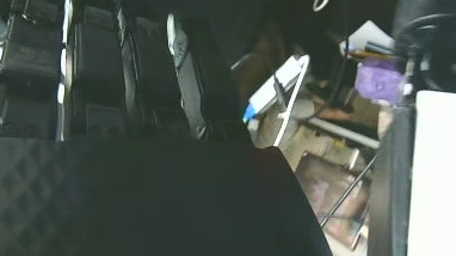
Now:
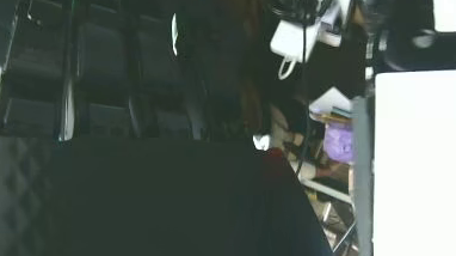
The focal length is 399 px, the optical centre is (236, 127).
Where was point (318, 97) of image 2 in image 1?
[352, 32]
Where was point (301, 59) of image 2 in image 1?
out of view
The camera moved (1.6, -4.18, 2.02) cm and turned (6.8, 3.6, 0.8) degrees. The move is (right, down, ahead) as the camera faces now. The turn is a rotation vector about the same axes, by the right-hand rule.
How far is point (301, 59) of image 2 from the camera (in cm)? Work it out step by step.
Same point in image 1: out of view, so can't triangulate
Estimated depth: about 79.4 cm
